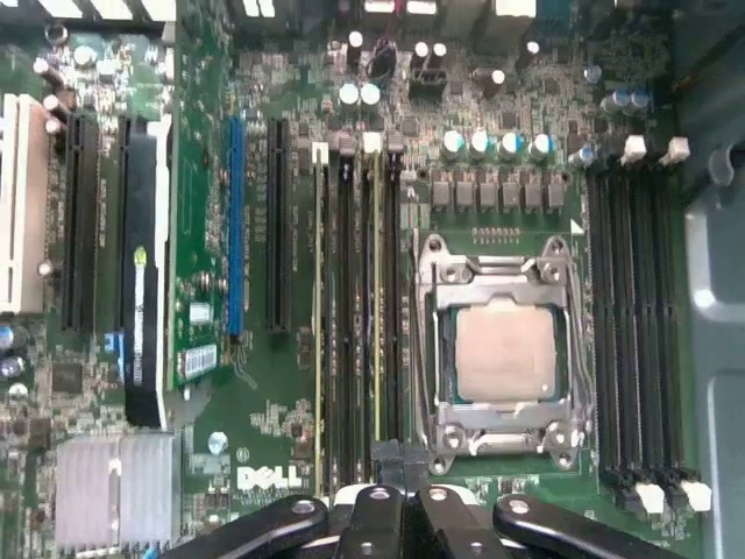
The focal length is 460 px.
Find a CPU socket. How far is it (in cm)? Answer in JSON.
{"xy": [503, 383], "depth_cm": 19.5}
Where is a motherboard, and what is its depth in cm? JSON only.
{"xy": [321, 256], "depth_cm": 19.8}
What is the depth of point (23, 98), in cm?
18.0
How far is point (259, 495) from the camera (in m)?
0.191
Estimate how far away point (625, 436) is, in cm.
20.2
